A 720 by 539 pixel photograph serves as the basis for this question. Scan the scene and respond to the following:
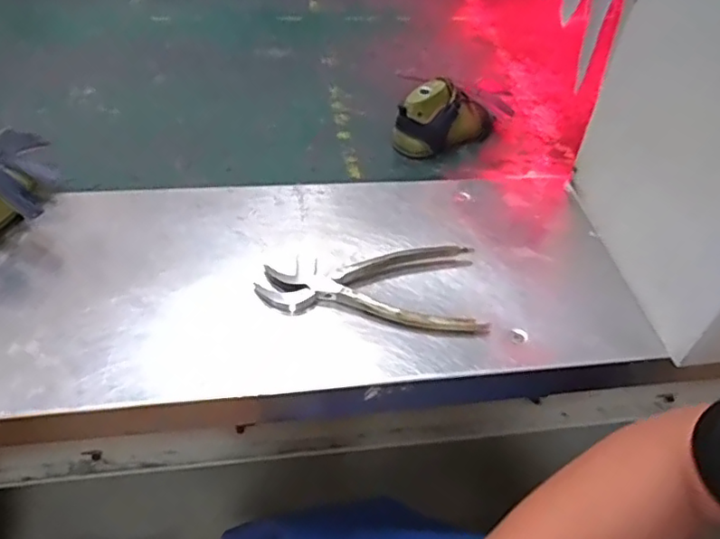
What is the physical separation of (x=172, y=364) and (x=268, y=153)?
32.0 centimetres

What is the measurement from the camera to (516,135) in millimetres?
770

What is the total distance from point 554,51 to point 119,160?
63.7cm

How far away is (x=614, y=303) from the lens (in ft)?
1.822

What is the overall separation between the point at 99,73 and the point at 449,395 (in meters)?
0.625

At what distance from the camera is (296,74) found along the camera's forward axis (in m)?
0.830

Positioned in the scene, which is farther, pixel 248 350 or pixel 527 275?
pixel 527 275

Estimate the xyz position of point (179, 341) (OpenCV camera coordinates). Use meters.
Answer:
(-0.144, 0.057, 0.492)

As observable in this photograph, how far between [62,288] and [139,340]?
0.094 meters

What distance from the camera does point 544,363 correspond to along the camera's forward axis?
501 millimetres

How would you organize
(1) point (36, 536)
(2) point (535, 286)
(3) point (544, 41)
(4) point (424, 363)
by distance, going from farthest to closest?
(1) point (36, 536), (3) point (544, 41), (2) point (535, 286), (4) point (424, 363)

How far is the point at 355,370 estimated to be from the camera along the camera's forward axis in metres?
0.481

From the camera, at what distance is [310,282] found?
1.756 feet

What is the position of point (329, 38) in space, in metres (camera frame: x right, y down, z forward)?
(-0.045, -0.345, 0.921)

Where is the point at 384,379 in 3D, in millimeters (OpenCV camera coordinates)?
(19, 85, 478)

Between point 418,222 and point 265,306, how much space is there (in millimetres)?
179

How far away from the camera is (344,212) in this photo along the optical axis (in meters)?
0.604

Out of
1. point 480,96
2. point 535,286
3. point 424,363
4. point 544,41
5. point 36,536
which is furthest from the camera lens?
point 36,536

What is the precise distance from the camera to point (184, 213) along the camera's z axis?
596 mm

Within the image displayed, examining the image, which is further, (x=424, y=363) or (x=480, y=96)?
(x=480, y=96)

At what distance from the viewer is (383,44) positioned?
3.082 feet

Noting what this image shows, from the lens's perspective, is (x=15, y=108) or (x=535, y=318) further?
(x=15, y=108)

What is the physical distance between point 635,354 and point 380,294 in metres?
0.218
